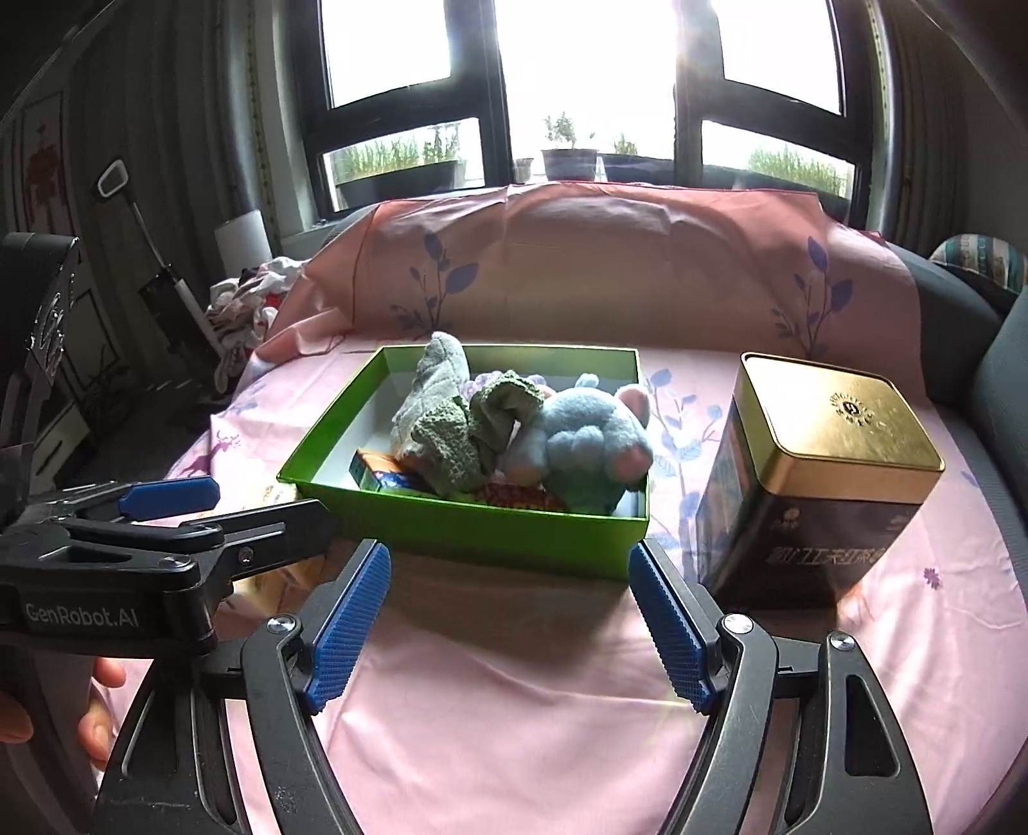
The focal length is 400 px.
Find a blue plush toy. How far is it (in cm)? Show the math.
Pixel: (586, 448)
Endpoints: (535, 415), (649, 469)
Span in pixels = √((649 − 535)² + (469 − 415)²) = 126 px
True span ≈ 7.9 cm
Distance from the camera = focal length × true span ÷ span in pixels = 400 × 7.9 ÷ 126 = 25.1 cm
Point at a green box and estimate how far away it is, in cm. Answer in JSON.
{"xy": [537, 540], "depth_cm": 24.6}
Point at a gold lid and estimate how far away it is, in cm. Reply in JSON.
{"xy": [826, 430], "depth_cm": 15.0}
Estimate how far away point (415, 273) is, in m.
0.593
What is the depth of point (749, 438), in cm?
18.5
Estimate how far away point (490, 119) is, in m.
0.913
